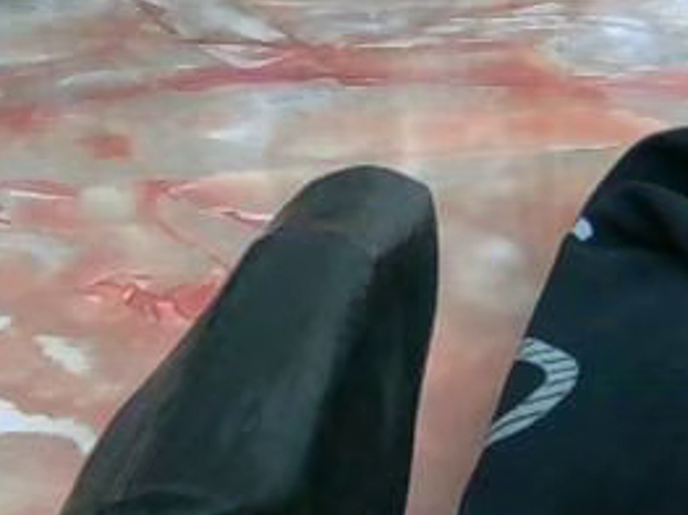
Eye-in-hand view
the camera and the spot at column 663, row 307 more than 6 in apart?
yes
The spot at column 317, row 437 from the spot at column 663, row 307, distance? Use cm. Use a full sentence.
The segment joining the spot at column 317, row 437 and the spot at column 663, row 307 has a length of 18.8 cm.
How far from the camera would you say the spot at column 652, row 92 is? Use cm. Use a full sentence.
From the lens, the spot at column 652, row 92 is about 48.2 cm away.
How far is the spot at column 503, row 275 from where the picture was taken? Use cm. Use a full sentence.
The distance from the camera to the spot at column 503, row 275 is 33.4 cm.
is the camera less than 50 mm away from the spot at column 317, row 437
no
